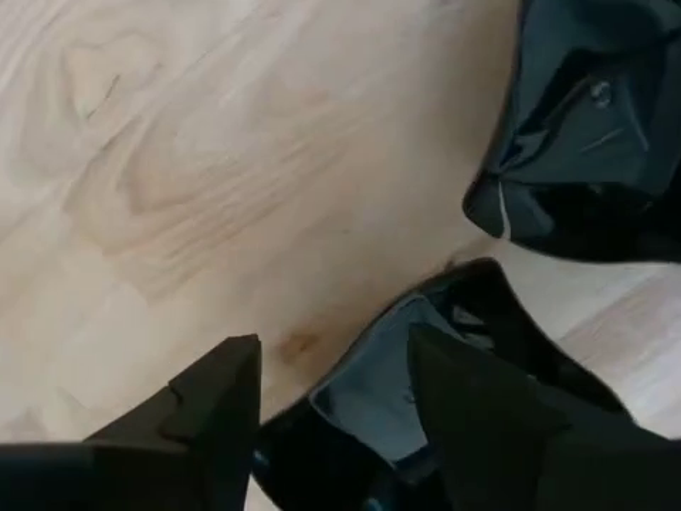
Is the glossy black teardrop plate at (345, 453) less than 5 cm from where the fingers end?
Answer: yes
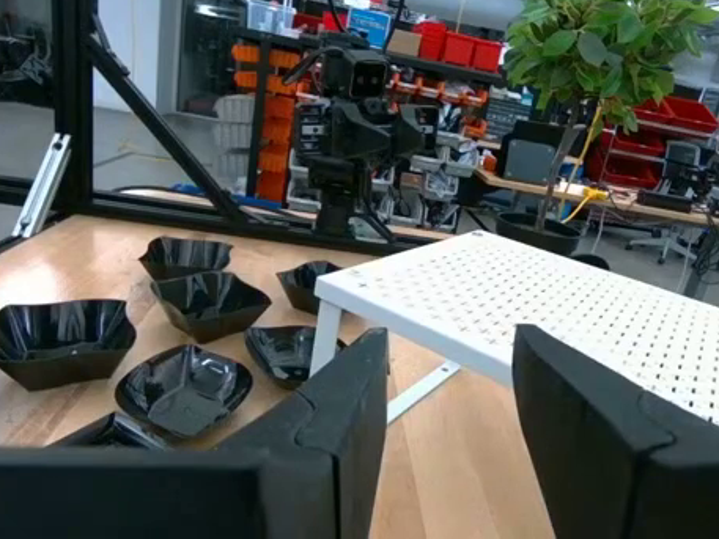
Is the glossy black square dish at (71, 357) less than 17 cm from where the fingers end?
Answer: no
